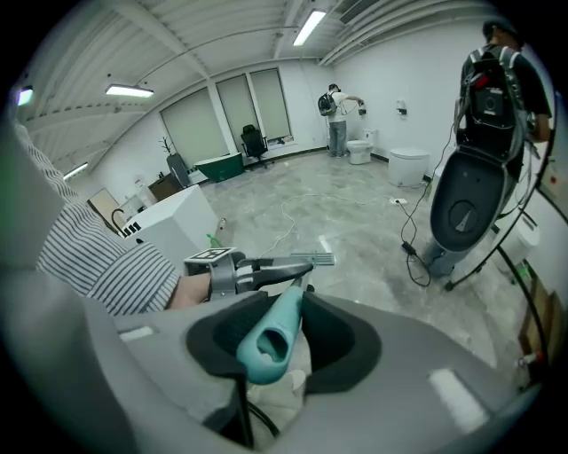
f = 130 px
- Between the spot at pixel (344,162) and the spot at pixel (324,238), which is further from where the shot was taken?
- the spot at pixel (344,162)
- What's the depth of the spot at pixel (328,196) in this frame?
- 169.2 cm
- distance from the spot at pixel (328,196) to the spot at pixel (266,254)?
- 110.6 cm
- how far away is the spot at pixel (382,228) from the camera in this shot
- 110.8 cm
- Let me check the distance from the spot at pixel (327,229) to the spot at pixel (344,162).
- 217.2 cm
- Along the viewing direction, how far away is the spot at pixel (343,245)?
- 107.8 cm
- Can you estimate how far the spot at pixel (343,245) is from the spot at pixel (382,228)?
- 46.0 cm
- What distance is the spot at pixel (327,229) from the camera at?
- 125.6 cm
